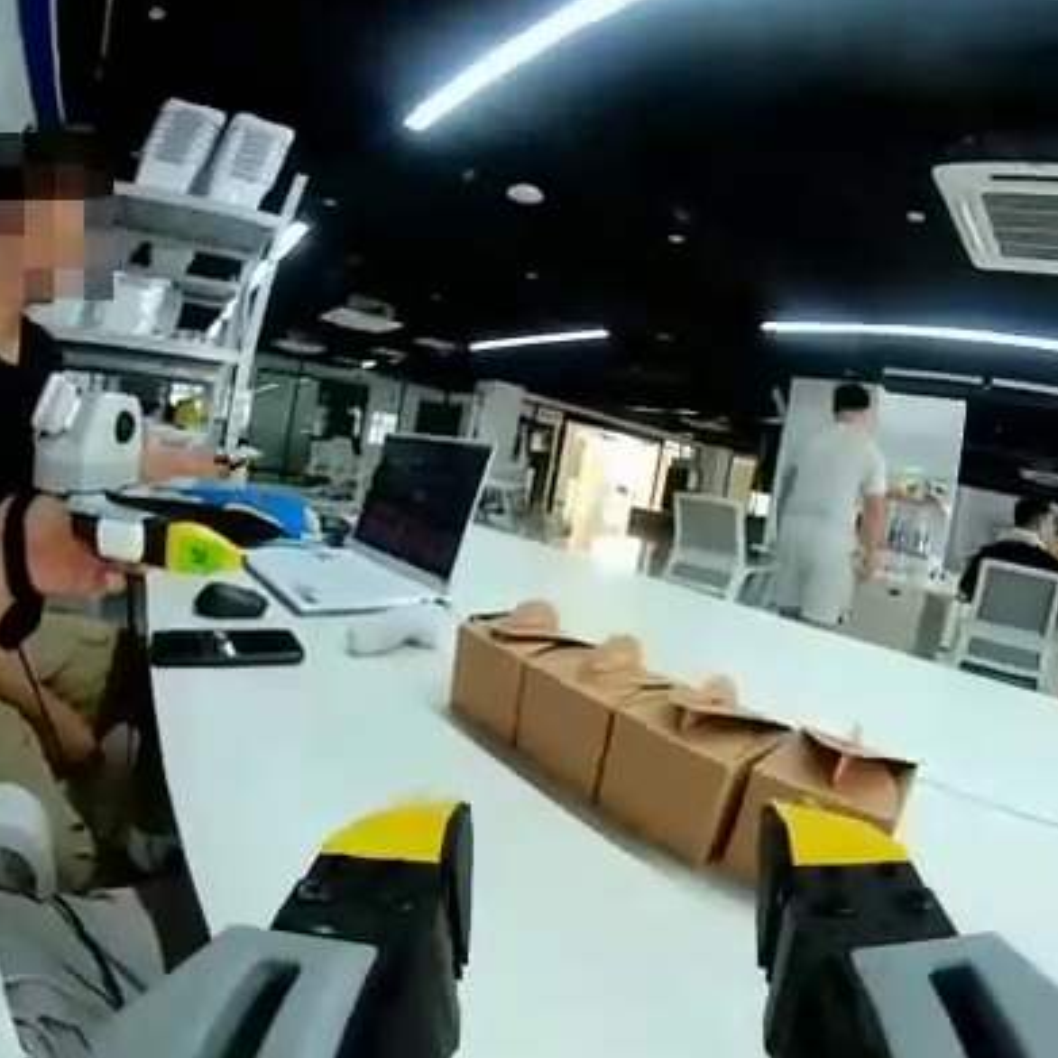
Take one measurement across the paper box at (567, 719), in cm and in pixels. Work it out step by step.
Physical size ~ 12.2 cm
Edges: (537, 764), (624, 639)
Size in pixels = sqrt((624 - 537)**2 + (764 - 639)**2) = 152 px
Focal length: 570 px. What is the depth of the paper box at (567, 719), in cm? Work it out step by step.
Depth = focal length * physical size / size in pixels = 570 * 12.2 / 152 = 45.8 cm
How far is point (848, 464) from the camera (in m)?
2.613
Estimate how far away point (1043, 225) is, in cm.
162.8
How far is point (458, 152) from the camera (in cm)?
261.9
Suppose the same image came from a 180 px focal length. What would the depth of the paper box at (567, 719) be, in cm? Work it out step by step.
Depth = focal length * physical size / size in pixels = 180 * 12.2 / 152 = 14.4 cm
